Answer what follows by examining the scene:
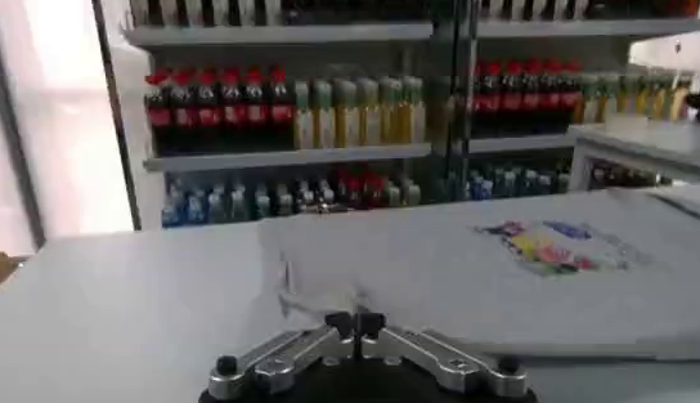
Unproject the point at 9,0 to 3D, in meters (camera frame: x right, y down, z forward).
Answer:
(-1.308, -0.771, 1.577)

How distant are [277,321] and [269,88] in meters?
1.03

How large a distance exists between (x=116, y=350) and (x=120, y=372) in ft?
0.09

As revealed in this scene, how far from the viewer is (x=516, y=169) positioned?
5.160ft

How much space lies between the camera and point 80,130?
5.770 ft

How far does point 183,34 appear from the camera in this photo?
117.7cm

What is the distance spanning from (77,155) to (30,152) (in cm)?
18.6

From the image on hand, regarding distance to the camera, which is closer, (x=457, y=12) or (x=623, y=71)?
(x=457, y=12)

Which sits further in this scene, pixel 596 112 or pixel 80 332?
pixel 596 112

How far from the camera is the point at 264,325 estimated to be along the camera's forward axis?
0.34 meters

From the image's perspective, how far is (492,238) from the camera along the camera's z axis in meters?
0.51

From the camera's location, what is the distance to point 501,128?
57.69 inches

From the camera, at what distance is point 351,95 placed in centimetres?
131.8

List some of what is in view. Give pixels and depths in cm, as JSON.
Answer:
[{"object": "shirt", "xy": [494, 276], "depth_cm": 42.6}]

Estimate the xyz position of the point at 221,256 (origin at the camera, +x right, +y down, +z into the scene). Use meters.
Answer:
(-0.143, 0.062, 0.465)

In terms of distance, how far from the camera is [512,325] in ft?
1.14

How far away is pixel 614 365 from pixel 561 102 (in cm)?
134.9

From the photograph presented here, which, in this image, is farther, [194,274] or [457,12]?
[457,12]
